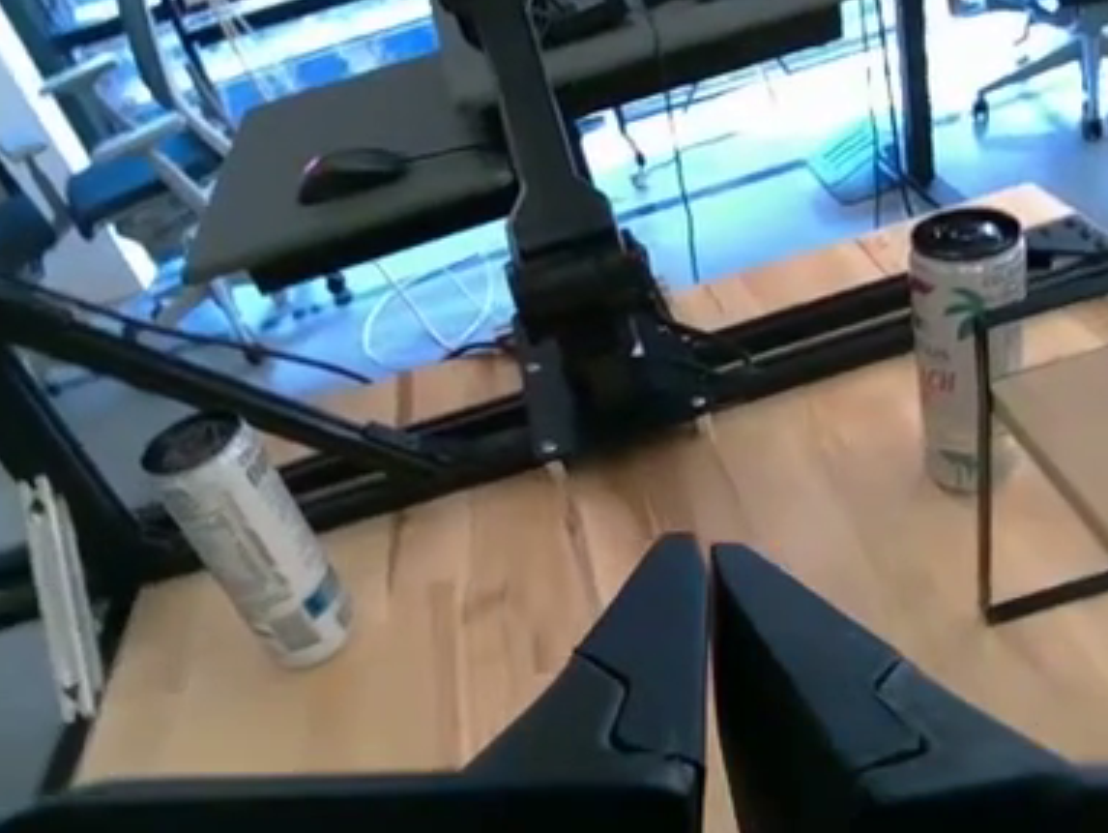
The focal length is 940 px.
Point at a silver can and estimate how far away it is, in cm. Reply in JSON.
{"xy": [227, 500], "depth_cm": 48.3}
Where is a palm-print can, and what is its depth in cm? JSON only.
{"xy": [970, 277], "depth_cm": 46.5}
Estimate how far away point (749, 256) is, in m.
2.535
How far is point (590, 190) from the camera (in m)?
0.594
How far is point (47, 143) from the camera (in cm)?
283.8
